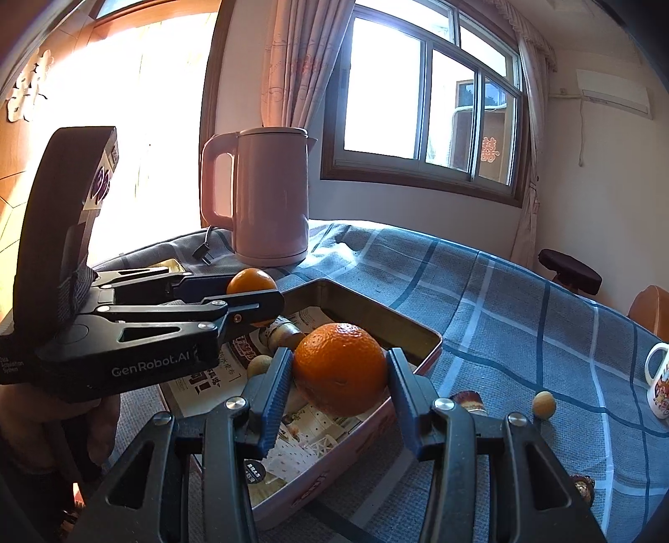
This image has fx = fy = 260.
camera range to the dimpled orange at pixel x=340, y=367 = 4.0 inches.
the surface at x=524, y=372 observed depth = 8.6 inches.
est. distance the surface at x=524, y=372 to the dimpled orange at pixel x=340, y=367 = 9.6 inches.
